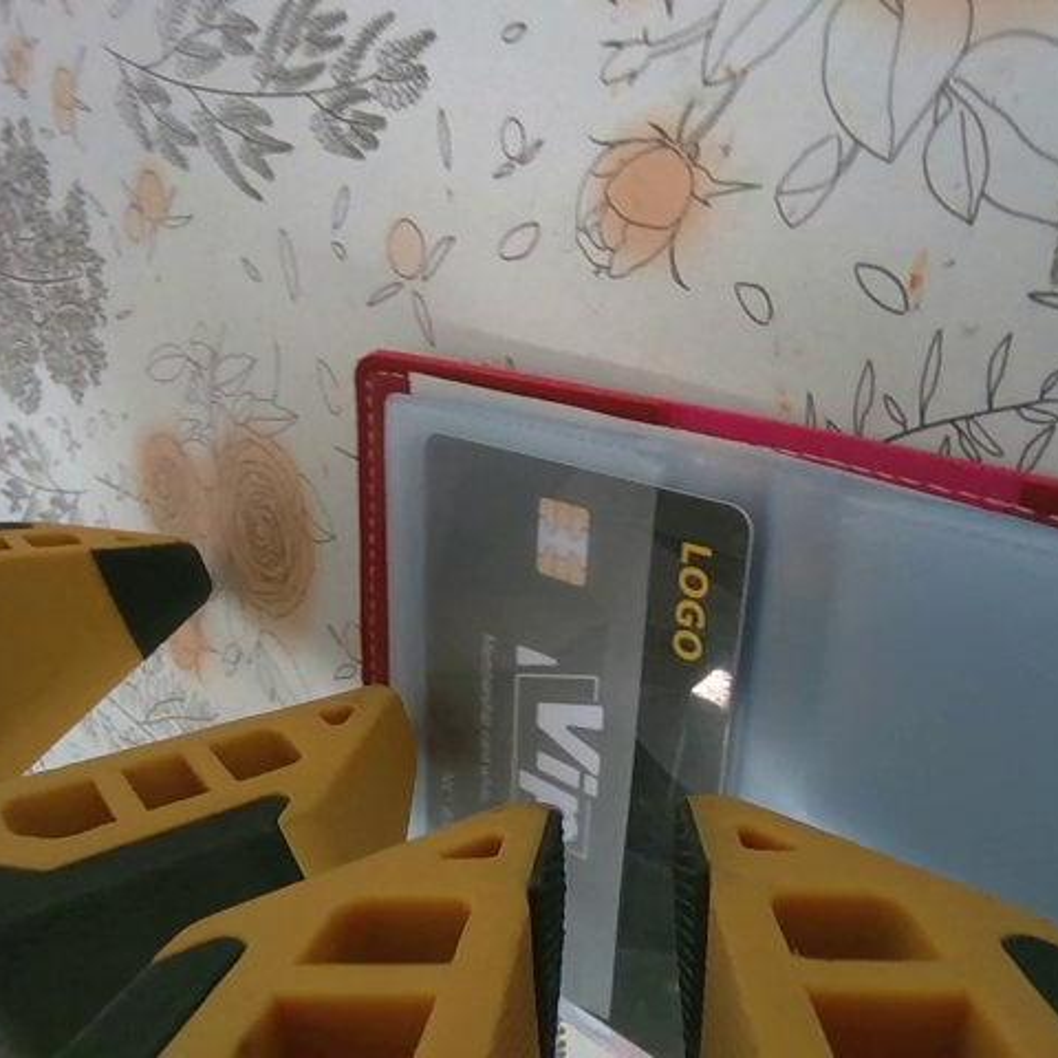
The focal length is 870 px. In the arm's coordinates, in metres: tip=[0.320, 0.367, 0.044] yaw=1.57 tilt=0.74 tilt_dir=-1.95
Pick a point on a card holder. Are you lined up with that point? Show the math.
Card holder: at (1056, 717)
Where the gripper would land if it went straight down: (740, 764)
Offset right in the picture ~ 0.035 m
Offset up in the picture ~ 0.015 m
Picture right, in the arm's axes = (cos(yaw), sin(yaw)) = (cos(1.57), sin(1.57)) = (0.001, 1.000)
Picture up, in the arm's axes = (-sin(yaw), cos(yaw)) = (-1.000, 0.001)
Move = offset right * picture right + offset up * picture up = 0.035 * (0.001, 1.000) + 0.015 * (-1.000, 0.001) = (-0.015, 0.035) m
Target = tip + move = (0.320, 0.367) + (-0.015, 0.035) = (0.305, 0.402) m
Distance to move = sqrt((-0.015)**2 + 0.035**2) = 0.038 m
Lined up (within 0.02 m)? 0.038 >= 0.02, so no
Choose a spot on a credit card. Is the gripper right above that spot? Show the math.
Credit card: at (585, 594)
Where the gripper would land if it went straight down: (740, 764)
Offset right in the picture ~ -0.024 m
Offset up in the picture ~ 0.019 m
Picture right, in the arm's axes = (cos(yaw), sin(yaw)) = (cos(1.57), sin(1.57)) = (0.001, 1.000)
Picture up, in the arm's axes = (-sin(yaw), cos(yaw)) = (-1.000, 0.001)
Move = offset right * picture right + offset up * picture up = -0.024 * (0.001, 1.000) + 0.019 * (-1.000, 0.001) = (-0.019, -0.024) m
Target = tip + move = (0.320, 0.367) + (-0.019, -0.024) = (0.301, 0.343) m
Distance to move = sqrt((-0.019)**2 + (-0.024)**2) = 0.031 m
Lined up (within 0.02 m)? 0.031 >= 0.02, so no
